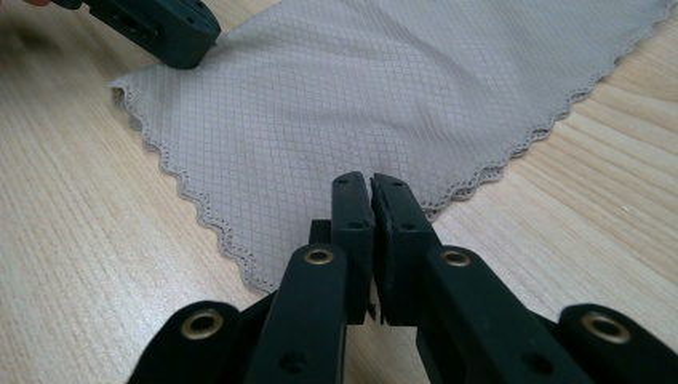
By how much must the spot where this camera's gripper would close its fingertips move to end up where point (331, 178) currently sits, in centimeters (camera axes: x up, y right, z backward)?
(1.3, -1.1, 0.0)

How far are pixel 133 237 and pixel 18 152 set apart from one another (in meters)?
0.065

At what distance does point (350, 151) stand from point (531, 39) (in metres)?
0.107

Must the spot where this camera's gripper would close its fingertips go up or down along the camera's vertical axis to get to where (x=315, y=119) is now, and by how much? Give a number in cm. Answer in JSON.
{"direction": "up", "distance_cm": 3.7}

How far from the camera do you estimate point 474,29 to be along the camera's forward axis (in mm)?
159

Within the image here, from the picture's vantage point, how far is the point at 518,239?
111 mm

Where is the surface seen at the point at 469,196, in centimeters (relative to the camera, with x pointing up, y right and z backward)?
(-0.1, 4.5, -11.8)

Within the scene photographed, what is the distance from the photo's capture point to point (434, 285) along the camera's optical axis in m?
0.064

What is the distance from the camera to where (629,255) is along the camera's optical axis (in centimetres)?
10.7

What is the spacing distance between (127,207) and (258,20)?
97 mm

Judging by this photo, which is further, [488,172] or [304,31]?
[304,31]

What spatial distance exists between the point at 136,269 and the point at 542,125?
0.498ft

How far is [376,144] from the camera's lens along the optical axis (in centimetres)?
12.2

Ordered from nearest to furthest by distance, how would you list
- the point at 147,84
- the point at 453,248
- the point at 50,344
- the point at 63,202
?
the point at 453,248 < the point at 50,344 < the point at 63,202 < the point at 147,84

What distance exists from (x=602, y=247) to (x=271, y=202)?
0.352ft

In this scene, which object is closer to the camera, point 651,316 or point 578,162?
point 651,316

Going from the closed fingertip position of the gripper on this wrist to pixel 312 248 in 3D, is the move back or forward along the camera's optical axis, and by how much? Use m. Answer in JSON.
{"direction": "back", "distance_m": 0.042}

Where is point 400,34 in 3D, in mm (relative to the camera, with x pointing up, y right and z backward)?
(71, 28, -155)

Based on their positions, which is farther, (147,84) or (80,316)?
(147,84)

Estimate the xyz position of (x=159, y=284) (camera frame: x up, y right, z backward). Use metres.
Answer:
(-0.028, -0.055, -0.107)

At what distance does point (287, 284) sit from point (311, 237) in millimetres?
24

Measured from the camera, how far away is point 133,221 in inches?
4.61

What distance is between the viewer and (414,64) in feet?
0.481

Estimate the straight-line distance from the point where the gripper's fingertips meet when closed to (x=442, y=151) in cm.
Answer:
4.0

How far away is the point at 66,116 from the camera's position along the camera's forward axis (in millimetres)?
141

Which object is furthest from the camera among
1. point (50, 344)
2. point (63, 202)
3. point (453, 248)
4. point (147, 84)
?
point (147, 84)

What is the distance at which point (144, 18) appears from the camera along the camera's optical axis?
127 mm
